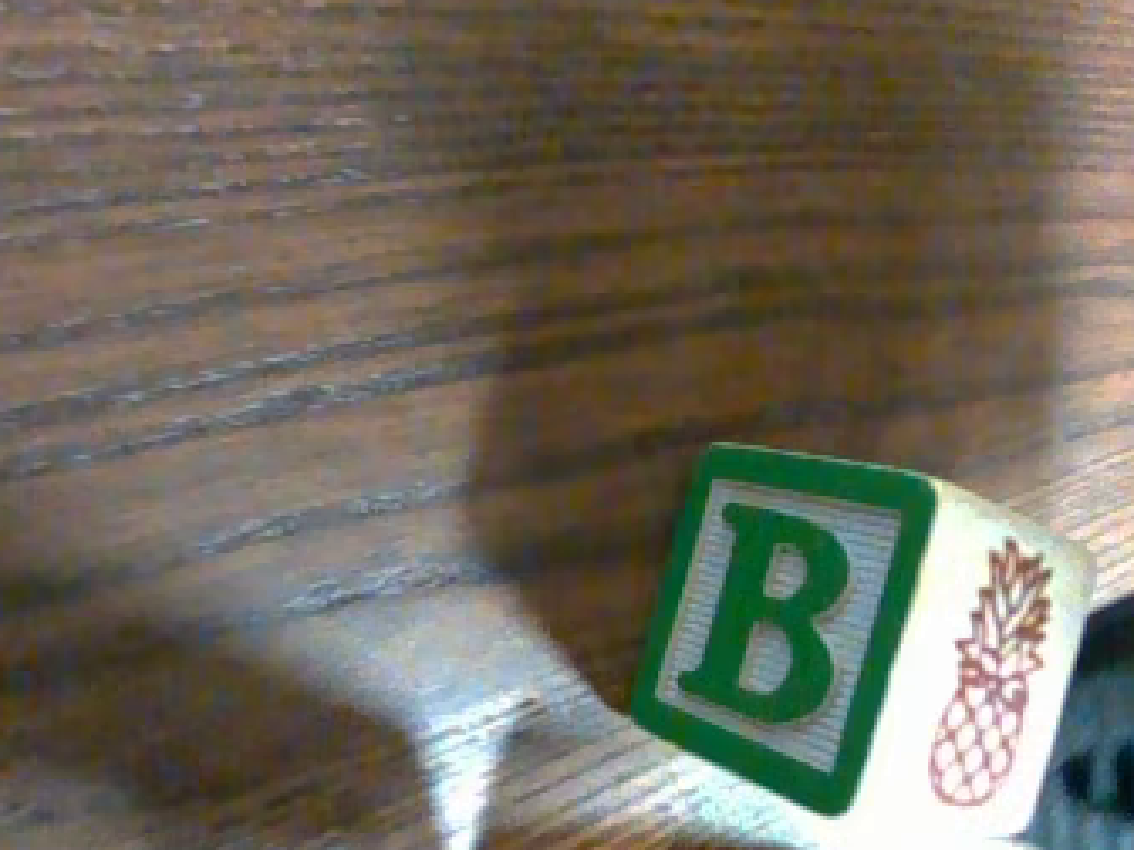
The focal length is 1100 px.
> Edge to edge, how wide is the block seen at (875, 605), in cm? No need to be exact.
Around 4 cm
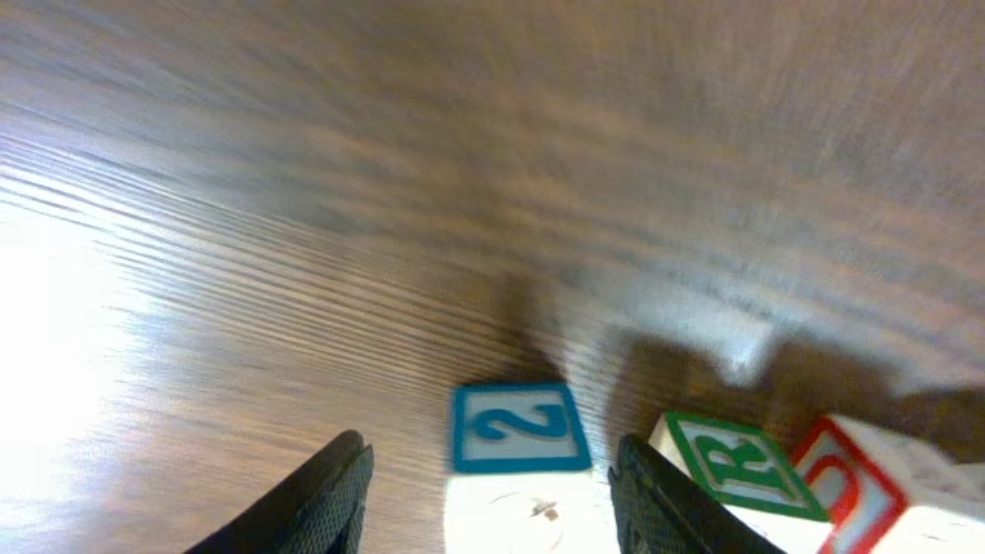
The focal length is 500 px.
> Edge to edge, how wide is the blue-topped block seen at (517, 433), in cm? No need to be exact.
Around 3 cm
